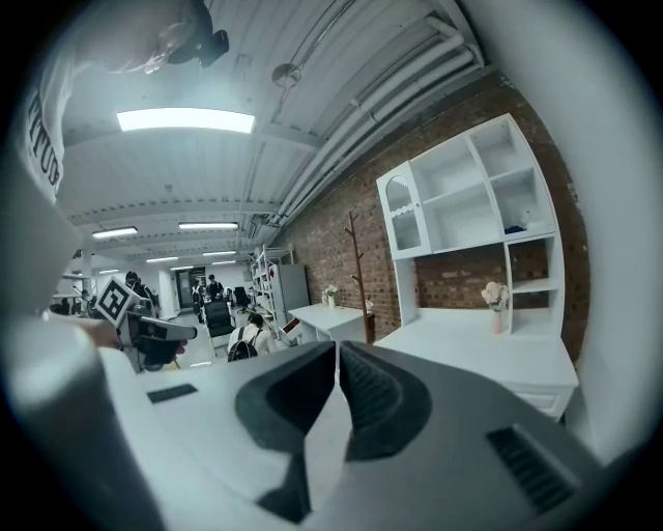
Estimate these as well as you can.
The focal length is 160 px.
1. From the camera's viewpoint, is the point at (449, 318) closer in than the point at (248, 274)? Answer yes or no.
yes
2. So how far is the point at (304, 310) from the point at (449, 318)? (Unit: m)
1.80 meters
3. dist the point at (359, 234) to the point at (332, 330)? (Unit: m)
1.05 meters
